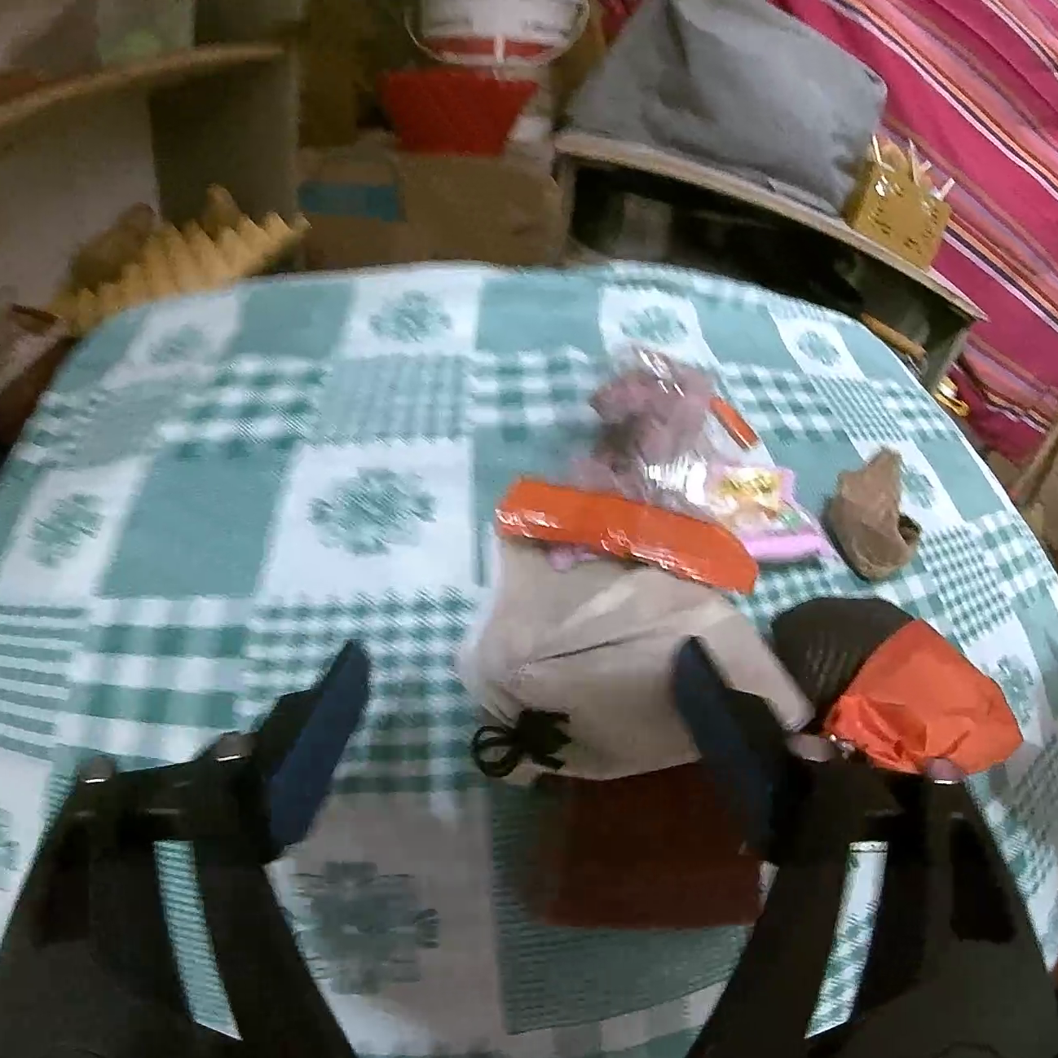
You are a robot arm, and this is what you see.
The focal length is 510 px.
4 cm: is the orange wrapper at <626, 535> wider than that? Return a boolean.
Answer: False
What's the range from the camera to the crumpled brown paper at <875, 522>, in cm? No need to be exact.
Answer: Looks like 18 cm.
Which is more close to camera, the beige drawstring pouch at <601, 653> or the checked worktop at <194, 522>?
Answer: The beige drawstring pouch is nearer the lens.
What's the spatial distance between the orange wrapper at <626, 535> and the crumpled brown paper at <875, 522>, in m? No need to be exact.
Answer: Straight line: 0.13 m.
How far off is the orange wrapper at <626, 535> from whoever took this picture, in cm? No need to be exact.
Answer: It's about 15 cm away.
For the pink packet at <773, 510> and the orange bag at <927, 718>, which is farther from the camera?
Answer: That would be the pink packet.
